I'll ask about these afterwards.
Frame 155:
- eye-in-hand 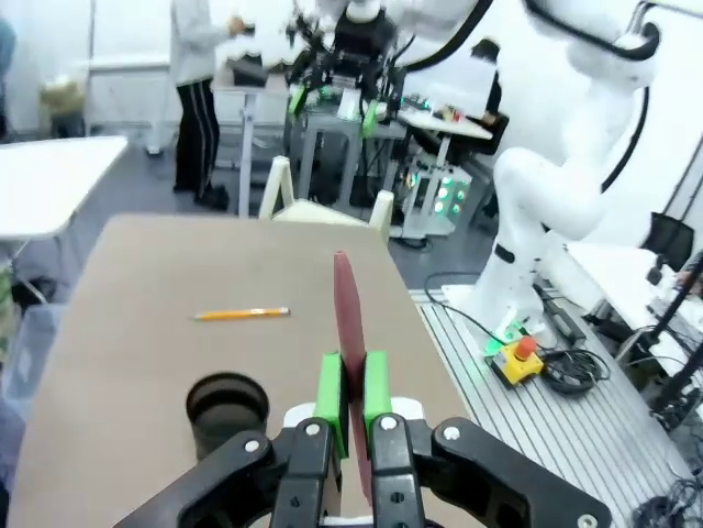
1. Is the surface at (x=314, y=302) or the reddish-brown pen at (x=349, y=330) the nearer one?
the reddish-brown pen at (x=349, y=330)
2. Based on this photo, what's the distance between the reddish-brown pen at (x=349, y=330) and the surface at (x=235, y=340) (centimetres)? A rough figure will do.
about 47 cm
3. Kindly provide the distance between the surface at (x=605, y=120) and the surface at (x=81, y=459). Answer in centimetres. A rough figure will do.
about 99 cm
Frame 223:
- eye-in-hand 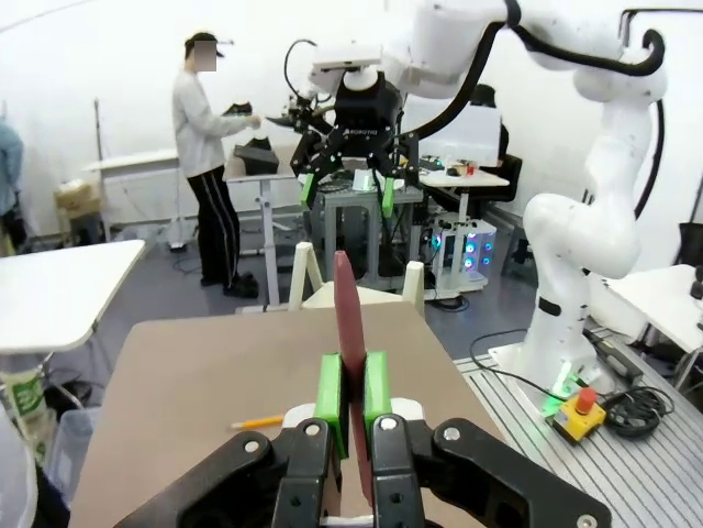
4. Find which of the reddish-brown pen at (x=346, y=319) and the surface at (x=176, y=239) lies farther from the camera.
the surface at (x=176, y=239)
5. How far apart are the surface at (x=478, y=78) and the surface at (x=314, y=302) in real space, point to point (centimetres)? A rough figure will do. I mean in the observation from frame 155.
about 220 cm
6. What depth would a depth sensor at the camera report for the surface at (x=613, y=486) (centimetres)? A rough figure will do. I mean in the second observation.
about 54 cm
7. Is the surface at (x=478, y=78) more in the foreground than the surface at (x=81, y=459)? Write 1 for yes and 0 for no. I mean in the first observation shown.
0
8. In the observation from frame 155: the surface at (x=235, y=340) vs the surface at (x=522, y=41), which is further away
the surface at (x=522, y=41)
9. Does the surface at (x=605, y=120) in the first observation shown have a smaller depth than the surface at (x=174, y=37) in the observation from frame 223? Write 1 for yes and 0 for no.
1
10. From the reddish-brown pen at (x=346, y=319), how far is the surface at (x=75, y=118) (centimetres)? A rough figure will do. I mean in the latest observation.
about 431 cm
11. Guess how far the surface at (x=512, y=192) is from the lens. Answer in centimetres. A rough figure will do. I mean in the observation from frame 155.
about 75 cm
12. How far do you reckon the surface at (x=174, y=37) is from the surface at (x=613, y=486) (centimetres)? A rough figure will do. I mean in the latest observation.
about 423 cm
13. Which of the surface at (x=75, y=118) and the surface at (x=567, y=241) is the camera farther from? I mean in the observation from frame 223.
the surface at (x=75, y=118)
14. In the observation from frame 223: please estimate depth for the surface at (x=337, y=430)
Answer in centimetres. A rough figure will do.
about 11 cm
